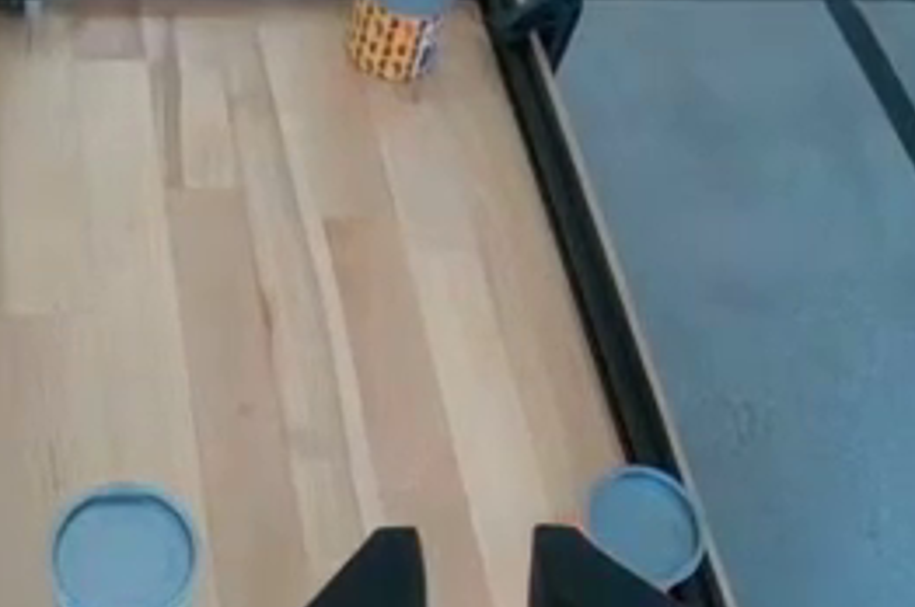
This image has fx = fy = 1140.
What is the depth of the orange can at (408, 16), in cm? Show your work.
True span ≈ 5.6 cm
Edges: (356, 0), (439, 27)
Span in the image = √((439 − 356)² + (27 − 0)²) = 87 px
Depth = focal length × true span / span in the image = 1140 × 5.6 / 87 = 73.4 cm
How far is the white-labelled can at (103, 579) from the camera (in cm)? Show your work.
True span ≈ 5.9 cm
Edges: (54, 579), (193, 579)
Span in the image = 193 − 54 = 139 px
Depth = focal length × true span / span in the image = 1140 × 5.9 / 139 = 48.4 cm
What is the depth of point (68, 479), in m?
0.586
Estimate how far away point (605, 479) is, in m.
0.578
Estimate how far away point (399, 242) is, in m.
0.699
